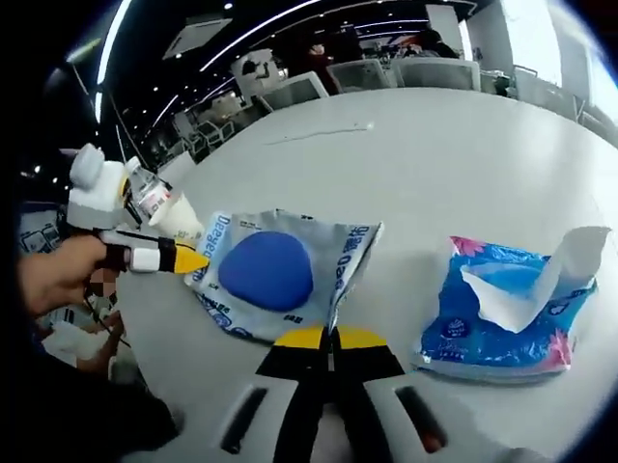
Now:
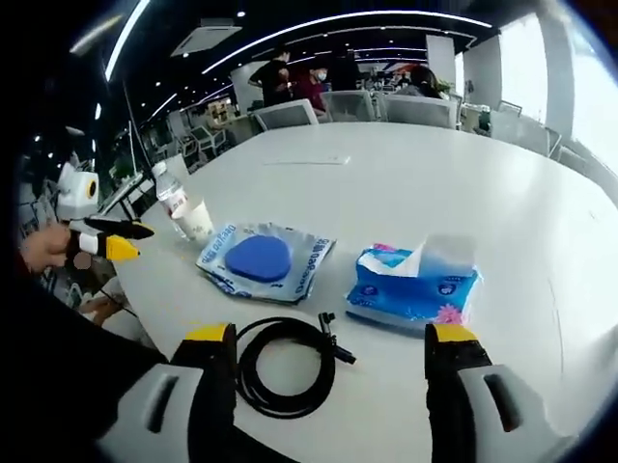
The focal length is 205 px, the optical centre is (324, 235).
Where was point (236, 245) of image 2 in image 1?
[232, 249]
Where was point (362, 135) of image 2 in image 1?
[381, 100]
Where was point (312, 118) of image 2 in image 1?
[321, 91]
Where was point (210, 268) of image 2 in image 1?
[200, 288]
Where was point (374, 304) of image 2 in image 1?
[467, 355]
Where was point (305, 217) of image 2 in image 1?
[328, 199]
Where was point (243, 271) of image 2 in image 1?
[243, 292]
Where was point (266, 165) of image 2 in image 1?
[274, 143]
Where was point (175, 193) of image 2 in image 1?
[152, 192]
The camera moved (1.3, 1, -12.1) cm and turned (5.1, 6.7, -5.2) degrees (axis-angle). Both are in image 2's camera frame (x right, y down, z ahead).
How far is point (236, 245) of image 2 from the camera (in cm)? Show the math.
In image 1: (232, 249)
Lens distortion: too large to triangulate
Depth by eye ≈ 33.1 cm
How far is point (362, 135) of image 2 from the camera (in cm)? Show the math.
In image 1: (381, 100)
Lens distortion: too large to triangulate
Depth by eye ≈ 80.9 cm
